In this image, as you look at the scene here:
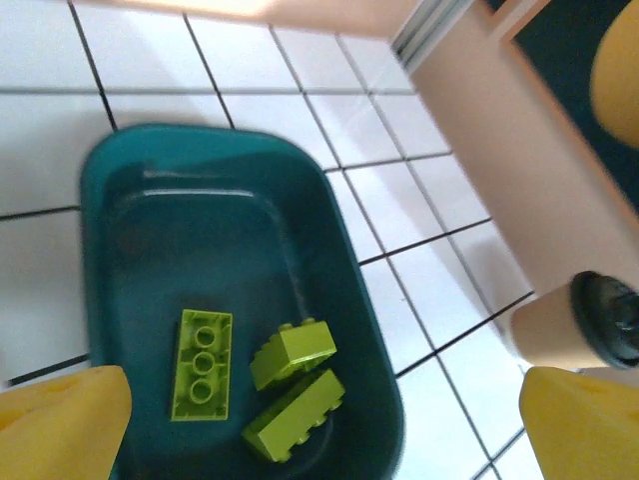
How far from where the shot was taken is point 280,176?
31.4cm

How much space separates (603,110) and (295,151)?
1.236 ft

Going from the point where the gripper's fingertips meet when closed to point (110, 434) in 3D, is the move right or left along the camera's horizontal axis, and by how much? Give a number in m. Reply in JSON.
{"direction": "left", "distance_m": 0.048}

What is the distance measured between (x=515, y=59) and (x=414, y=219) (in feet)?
0.87

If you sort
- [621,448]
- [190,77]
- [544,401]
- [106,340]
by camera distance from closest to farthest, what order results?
[621,448]
[544,401]
[106,340]
[190,77]

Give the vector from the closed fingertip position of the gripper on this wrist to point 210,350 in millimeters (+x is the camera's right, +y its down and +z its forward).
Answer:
(-70, 35, 157)

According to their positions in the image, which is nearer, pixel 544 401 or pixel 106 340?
pixel 544 401

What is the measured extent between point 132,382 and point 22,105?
0.21 m

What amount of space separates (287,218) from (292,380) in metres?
0.13

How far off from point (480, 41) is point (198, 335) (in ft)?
1.71

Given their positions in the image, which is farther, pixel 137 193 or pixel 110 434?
pixel 137 193

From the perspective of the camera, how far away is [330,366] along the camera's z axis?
294 mm

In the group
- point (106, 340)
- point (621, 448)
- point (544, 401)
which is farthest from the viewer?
point (106, 340)

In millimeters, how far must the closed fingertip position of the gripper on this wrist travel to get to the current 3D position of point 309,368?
168

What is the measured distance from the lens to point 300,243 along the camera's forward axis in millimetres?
322

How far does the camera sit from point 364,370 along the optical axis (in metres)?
0.26

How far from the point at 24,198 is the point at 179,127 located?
111 mm

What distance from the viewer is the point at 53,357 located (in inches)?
8.87

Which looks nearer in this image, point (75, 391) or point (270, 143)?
point (75, 391)

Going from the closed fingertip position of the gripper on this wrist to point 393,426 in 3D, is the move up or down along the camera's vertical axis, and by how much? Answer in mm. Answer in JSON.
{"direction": "down", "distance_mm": 77}

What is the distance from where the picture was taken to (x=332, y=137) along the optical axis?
42.2 cm

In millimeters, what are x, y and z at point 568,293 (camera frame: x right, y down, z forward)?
(226, 46, 352)

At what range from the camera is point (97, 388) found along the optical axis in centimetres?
8.2

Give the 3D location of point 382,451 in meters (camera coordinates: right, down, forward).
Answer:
(0.039, 0.125, 0.234)

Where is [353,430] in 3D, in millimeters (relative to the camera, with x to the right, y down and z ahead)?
(25, 127, 267)

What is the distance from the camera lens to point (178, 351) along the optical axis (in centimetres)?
23.8

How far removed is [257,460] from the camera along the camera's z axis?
24.8cm
